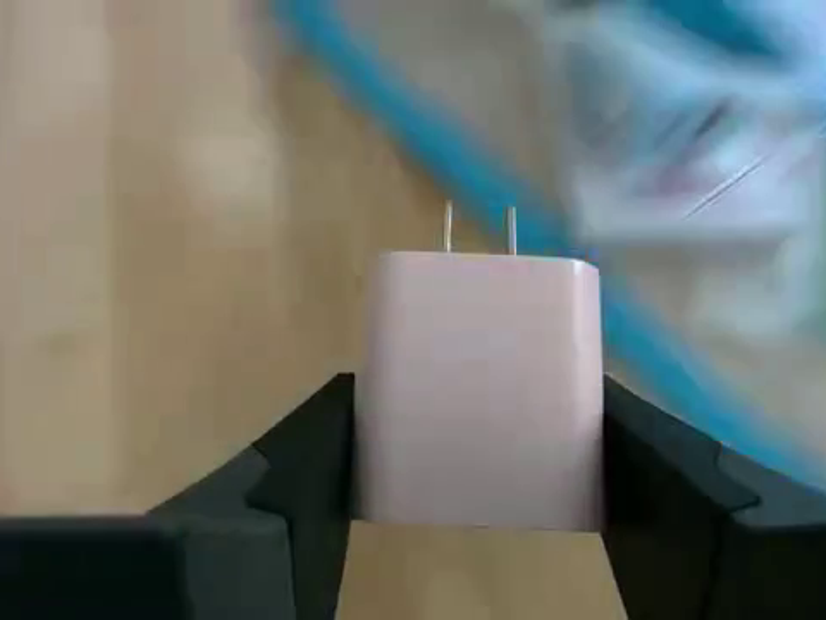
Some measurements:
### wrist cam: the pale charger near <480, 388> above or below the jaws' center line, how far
up 1.5cm

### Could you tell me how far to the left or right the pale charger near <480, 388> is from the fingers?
left 0.3cm

